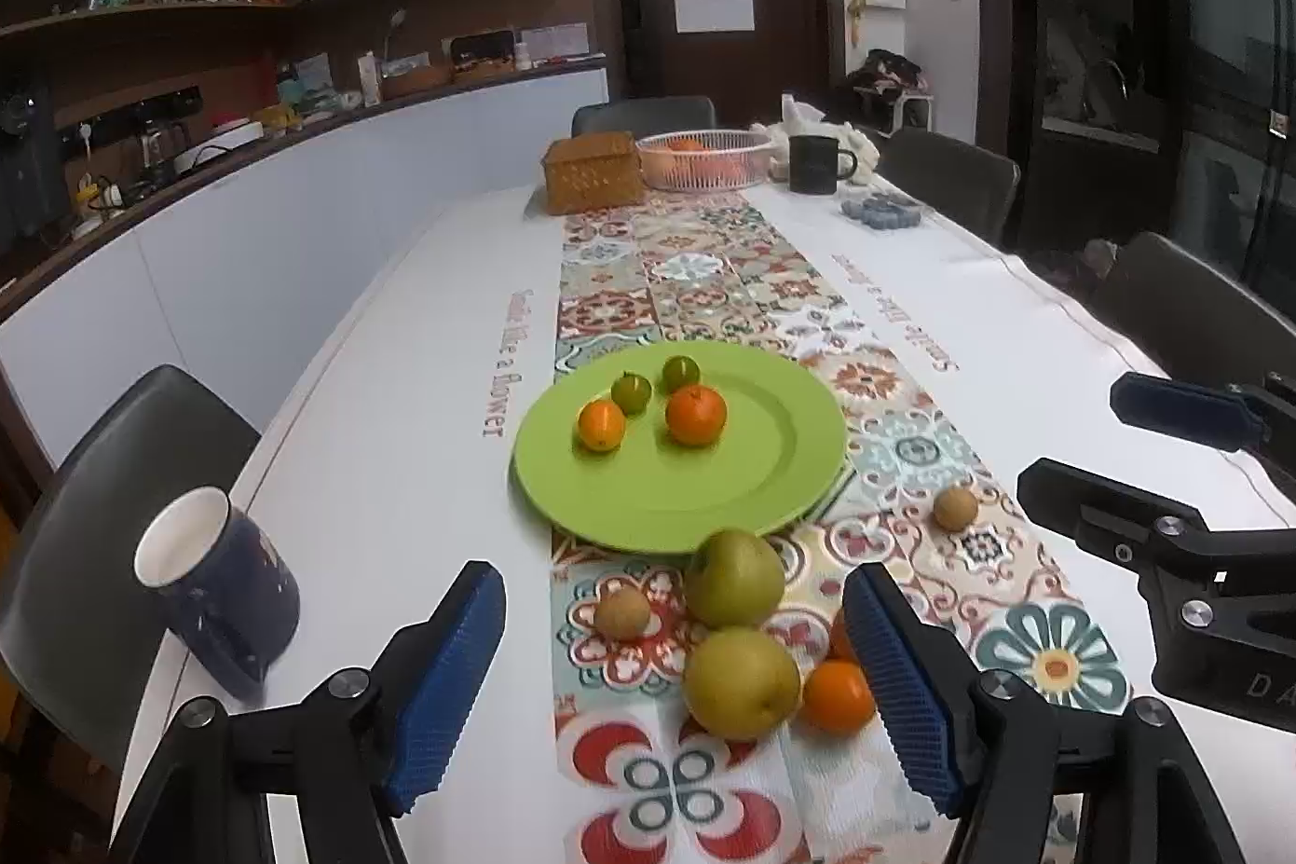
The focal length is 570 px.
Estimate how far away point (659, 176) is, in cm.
95.4
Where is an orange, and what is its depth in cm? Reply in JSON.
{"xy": [836, 698], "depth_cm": 21.5}
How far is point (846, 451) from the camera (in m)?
0.34
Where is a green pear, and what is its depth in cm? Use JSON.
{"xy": [735, 577], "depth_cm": 25.2}
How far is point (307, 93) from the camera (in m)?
1.64
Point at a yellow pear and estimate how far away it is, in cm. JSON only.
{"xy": [740, 680], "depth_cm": 20.9}
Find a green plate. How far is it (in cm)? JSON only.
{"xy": [773, 478], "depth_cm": 34.7}
